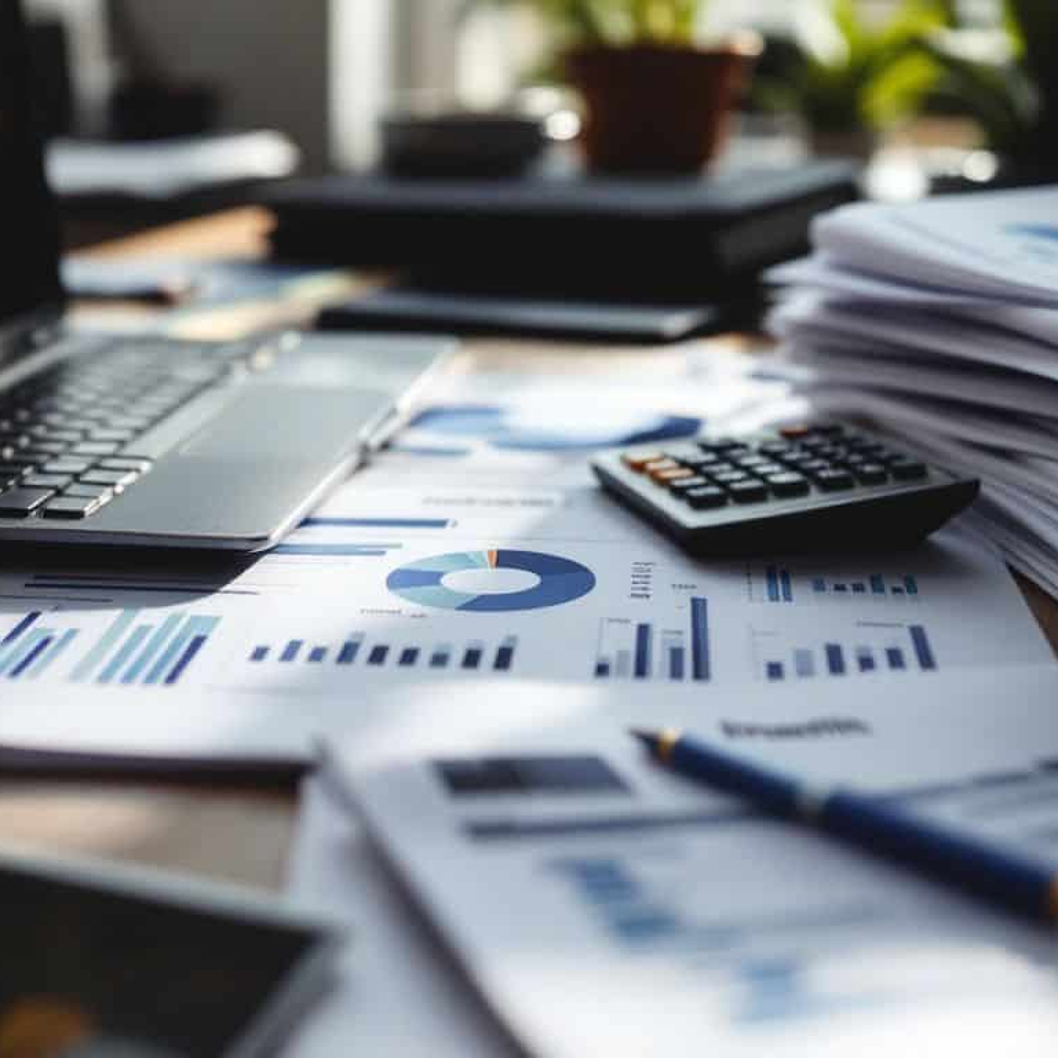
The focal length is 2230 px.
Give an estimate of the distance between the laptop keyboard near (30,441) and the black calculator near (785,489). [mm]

245

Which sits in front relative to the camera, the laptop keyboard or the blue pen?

blue pen

